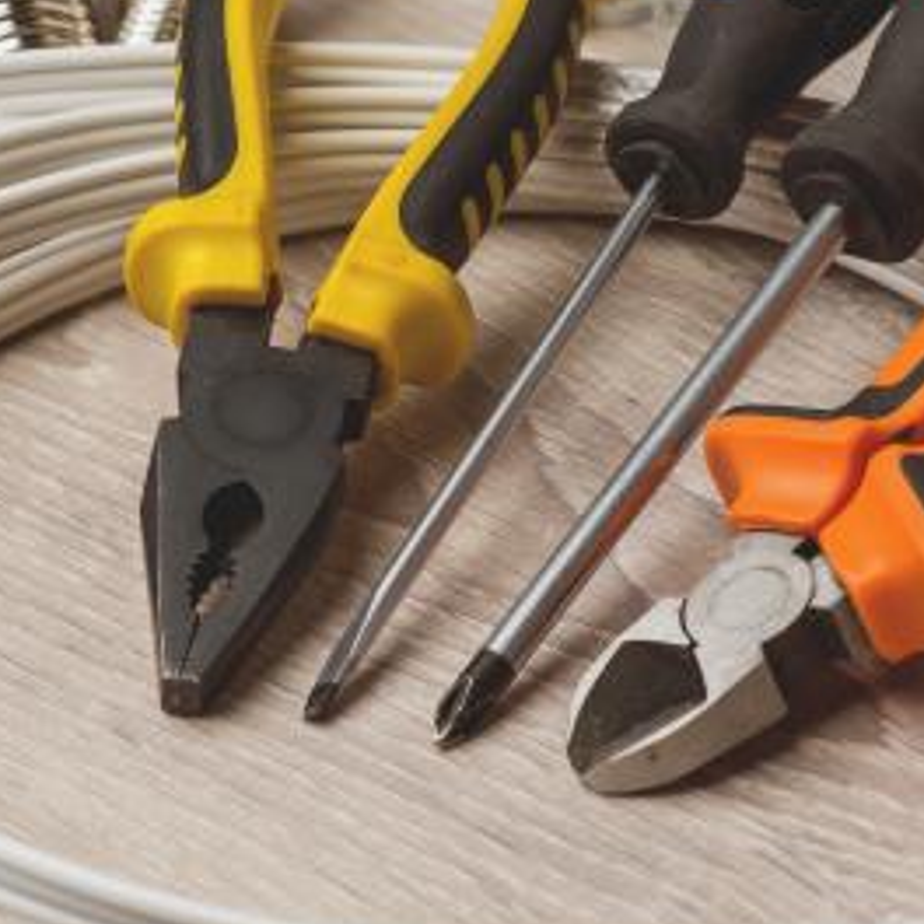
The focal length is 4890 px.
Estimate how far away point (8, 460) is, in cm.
72.0
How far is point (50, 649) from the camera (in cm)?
68.6
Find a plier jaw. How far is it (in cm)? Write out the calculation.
Location: (243, 488)
Opposite edges: (180, 712), (271, 313)
Span in the image = √((271 − 180)² + (712 − 313)²) = 409 px
Physical span ≈ 5.6 cm
Depth = focal length × physical span ÷ span in the image = 4890 × 5.6 ÷ 409 = 67.0 cm
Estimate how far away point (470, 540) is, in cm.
69.4
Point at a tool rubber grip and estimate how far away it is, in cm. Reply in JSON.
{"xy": [477, 131], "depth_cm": 69.8}
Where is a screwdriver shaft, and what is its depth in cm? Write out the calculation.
Location: (481, 453)
Opposite edges: (306, 712), (656, 173)
Span in the image = √((656 − 306)² + (712 − 173)²) = 643 px
Physical span ≈ 8.9 cm
Depth = focal length × physical span ÷ span in the image = 4890 × 8.9 ÷ 643 = 67.7 cm
